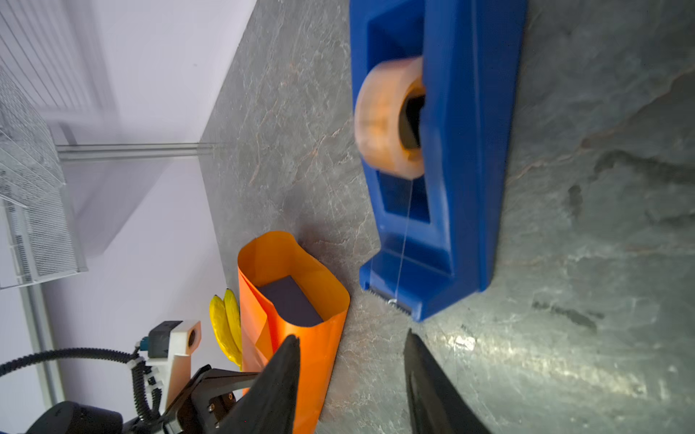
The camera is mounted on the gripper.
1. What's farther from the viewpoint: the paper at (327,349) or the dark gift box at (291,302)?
the dark gift box
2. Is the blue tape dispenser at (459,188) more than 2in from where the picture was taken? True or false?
true
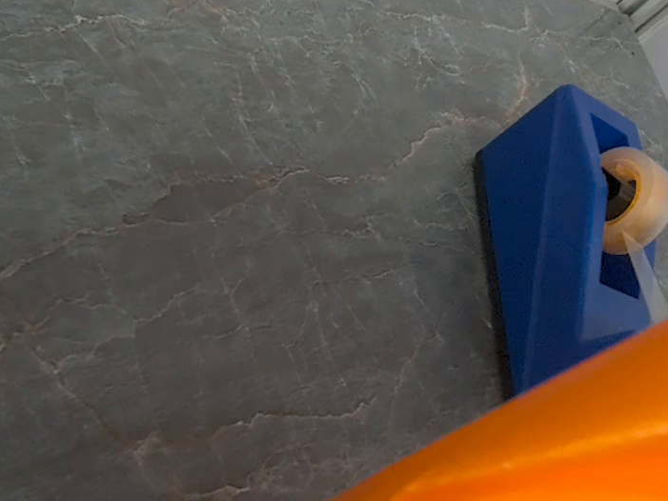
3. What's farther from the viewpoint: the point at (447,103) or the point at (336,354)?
the point at (447,103)
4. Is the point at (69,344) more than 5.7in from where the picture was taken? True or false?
true
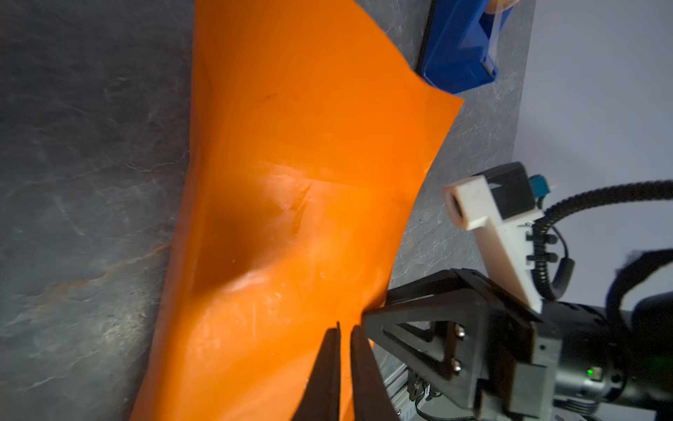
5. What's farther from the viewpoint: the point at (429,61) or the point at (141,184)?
the point at (429,61)
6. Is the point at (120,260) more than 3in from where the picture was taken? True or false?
true
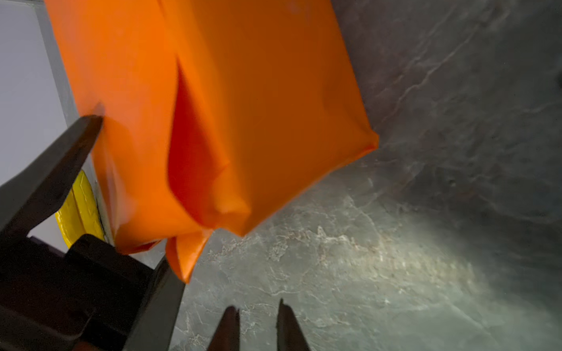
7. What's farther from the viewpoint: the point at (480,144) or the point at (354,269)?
the point at (354,269)
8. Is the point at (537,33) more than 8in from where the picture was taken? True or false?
false
